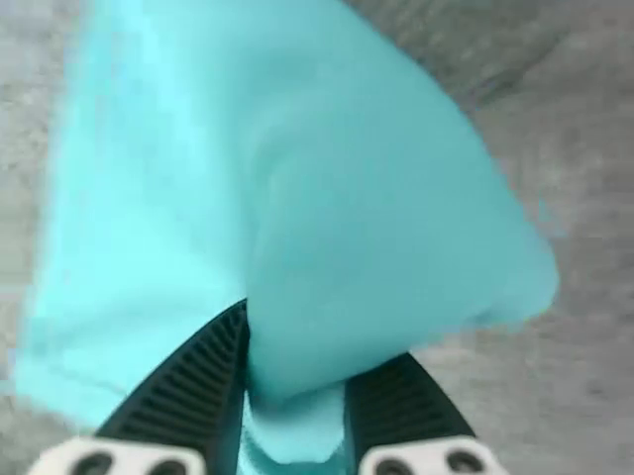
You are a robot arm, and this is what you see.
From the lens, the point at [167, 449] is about 7 cm away.
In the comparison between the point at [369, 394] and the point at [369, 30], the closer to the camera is the point at [369, 394].
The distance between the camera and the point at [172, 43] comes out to 13 cm.
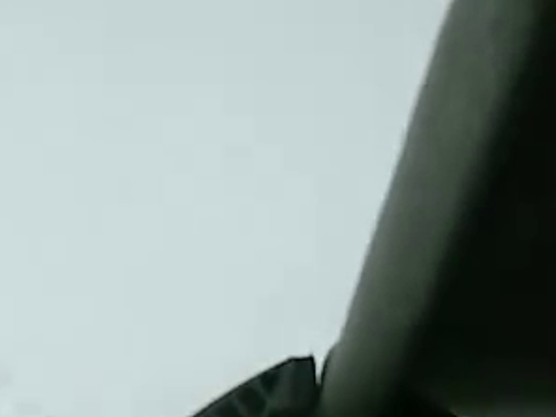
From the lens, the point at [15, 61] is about 37 cm away.
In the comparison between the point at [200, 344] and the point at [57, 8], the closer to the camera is the point at [57, 8].
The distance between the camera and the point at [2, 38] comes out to 37 cm.
